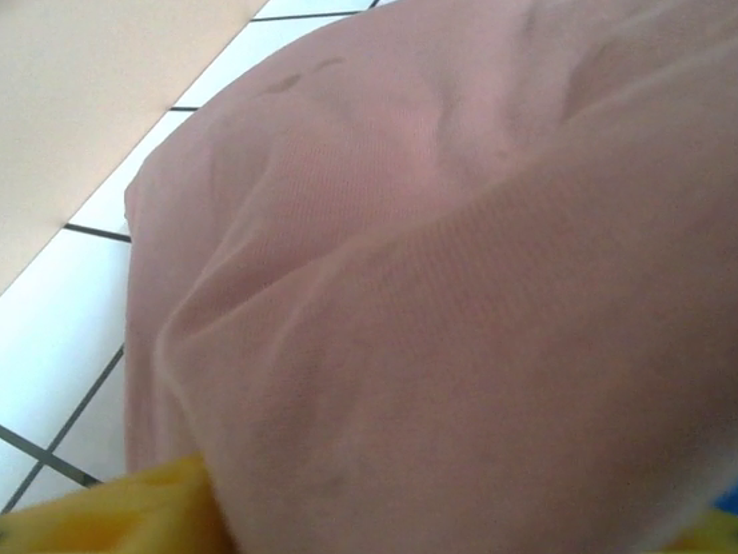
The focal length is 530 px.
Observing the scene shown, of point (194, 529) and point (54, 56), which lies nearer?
point (194, 529)

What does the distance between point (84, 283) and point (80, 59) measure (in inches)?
4.86

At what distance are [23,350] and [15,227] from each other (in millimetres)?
69

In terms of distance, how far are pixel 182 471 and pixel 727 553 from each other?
7.3cm

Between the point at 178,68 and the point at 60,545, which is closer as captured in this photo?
the point at 60,545

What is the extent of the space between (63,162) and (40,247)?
47mm

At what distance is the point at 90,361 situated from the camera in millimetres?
215

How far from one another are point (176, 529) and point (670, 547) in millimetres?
60

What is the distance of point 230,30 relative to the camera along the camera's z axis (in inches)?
14.33

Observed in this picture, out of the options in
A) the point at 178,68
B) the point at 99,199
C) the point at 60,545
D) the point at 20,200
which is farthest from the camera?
the point at 178,68

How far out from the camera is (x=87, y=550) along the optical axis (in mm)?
62

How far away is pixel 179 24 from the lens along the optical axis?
327mm

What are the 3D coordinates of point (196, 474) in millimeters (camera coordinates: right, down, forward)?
(-26, 30, 79)

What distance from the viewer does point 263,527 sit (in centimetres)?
7.0

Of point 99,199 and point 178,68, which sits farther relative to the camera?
point 178,68

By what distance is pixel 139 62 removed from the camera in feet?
1.01

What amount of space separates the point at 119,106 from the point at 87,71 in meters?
0.03

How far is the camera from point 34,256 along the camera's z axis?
27.1 cm

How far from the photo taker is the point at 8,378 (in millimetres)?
222

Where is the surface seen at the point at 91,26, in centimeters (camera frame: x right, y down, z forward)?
(-14.8, -13.4, 27.9)

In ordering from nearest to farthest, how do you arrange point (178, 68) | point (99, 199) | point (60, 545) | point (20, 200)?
1. point (60, 545)
2. point (20, 200)
3. point (99, 199)
4. point (178, 68)

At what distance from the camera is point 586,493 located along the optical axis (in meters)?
0.06

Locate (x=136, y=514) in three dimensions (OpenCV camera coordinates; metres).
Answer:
(-0.031, 0.032, 0.069)
